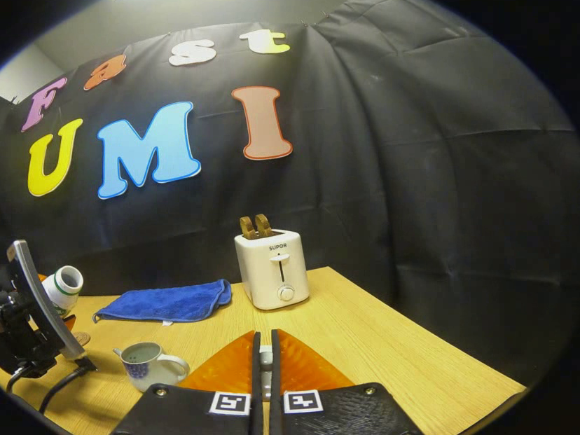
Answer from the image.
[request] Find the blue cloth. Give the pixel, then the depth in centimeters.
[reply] <167, 302>, 42.1 cm
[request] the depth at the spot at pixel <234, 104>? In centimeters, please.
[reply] 66.0
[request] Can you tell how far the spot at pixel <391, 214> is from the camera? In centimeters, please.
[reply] 58.8
